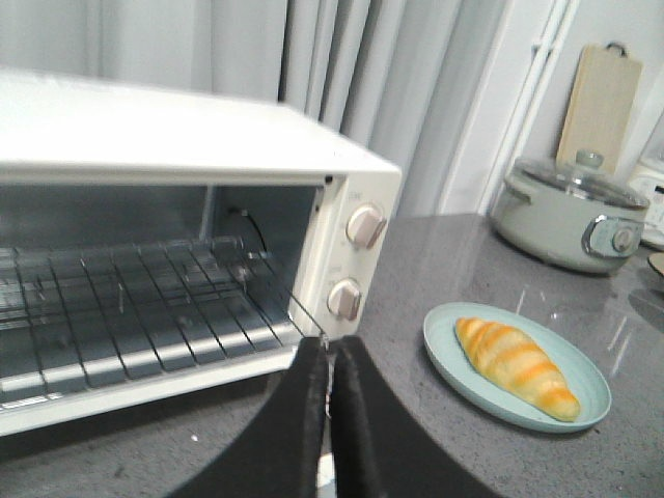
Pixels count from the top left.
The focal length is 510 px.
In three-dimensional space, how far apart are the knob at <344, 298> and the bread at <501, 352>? ~195 millimeters
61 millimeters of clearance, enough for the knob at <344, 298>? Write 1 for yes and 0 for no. 1
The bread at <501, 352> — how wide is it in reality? About 60 millimeters, judging by the image.
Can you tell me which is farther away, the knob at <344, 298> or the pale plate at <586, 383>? I think the pale plate.
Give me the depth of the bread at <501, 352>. Depth: 540 millimeters.
